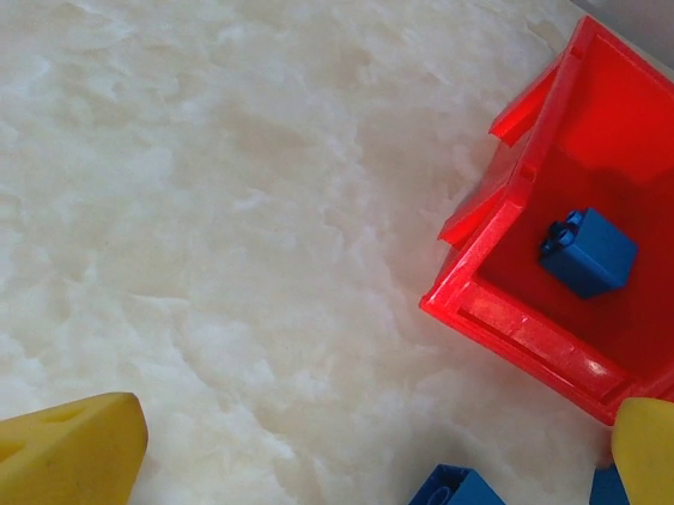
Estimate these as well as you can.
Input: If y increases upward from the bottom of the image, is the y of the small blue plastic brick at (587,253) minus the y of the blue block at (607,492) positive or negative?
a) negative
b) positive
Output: b)
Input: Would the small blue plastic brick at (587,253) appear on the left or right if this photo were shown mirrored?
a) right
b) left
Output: b)
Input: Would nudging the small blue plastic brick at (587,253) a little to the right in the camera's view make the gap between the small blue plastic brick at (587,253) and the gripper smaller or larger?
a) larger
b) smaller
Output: a)
